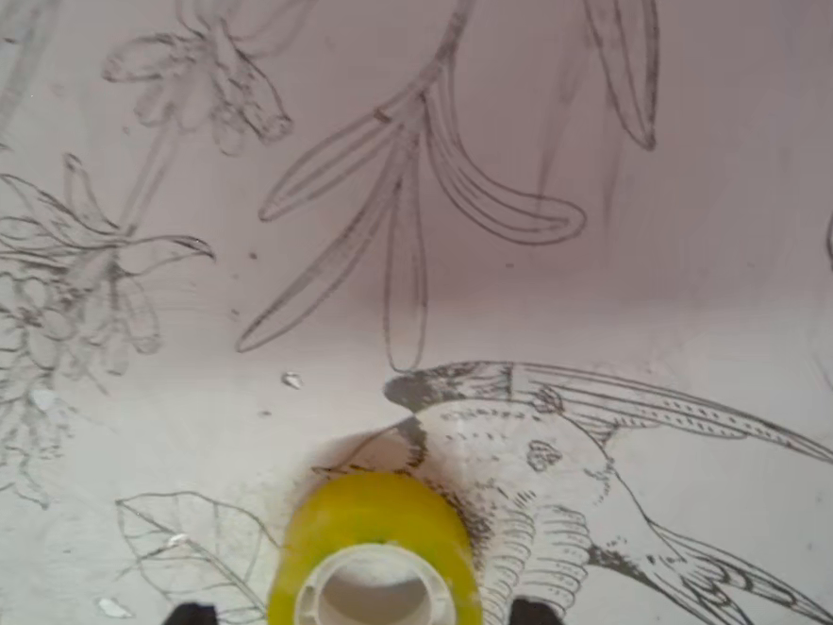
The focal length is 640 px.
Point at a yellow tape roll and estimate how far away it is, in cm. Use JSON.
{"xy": [374, 592], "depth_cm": 16.0}
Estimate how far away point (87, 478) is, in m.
0.157
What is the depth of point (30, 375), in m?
0.152
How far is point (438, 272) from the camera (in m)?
0.143
